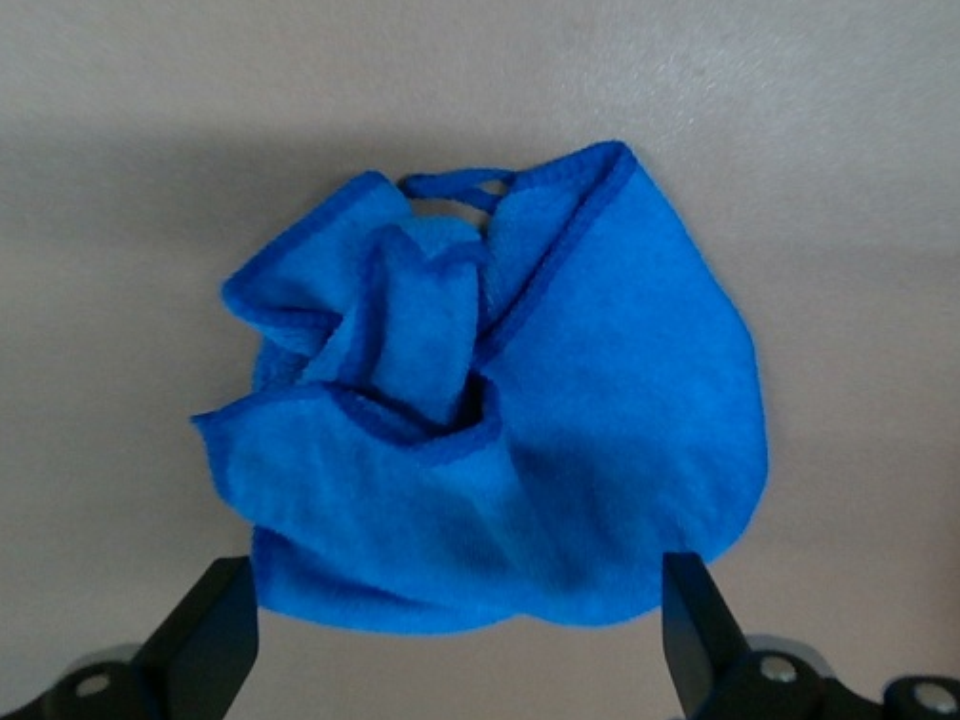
Planning a pinch grasp on the wad: how wide is it? No need to be exact.
16 centimeters
How far is the wad from where the picture was taken? No need to be exact.
17 centimeters
